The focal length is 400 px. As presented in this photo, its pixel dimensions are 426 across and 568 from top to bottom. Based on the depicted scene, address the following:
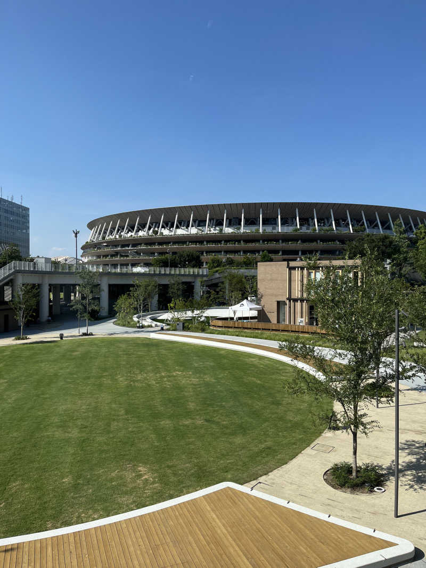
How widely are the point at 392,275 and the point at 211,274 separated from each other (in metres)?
32.3

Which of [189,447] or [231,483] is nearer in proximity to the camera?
[231,483]

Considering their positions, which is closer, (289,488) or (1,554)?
(1,554)

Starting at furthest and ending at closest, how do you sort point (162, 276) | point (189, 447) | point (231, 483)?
point (162, 276) > point (189, 447) > point (231, 483)

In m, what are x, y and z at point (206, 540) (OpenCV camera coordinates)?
(-0.15, 5.59, 8.66)

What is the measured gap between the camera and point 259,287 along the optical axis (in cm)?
4569

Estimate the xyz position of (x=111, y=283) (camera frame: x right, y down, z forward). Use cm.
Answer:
(-1681, -9, 6531)

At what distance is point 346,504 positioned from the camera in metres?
11.0

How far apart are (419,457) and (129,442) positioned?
10566 millimetres

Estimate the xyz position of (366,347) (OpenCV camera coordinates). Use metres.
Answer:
(4.51, 1.88, 11.68)

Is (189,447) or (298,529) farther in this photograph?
(189,447)

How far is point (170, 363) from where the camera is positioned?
29031mm

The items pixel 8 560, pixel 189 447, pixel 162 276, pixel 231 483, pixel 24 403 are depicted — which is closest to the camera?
pixel 8 560

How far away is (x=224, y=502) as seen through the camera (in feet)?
33.5

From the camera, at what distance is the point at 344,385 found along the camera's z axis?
40.8ft

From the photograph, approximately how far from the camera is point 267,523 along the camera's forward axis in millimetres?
9281

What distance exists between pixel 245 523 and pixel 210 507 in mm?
1079

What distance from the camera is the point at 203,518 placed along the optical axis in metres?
9.52

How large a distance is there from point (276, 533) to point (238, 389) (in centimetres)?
1388

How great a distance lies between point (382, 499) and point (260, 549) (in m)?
4.83

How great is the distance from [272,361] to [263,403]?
30.2 ft

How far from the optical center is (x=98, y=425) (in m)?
17.2

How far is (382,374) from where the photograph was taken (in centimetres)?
1450
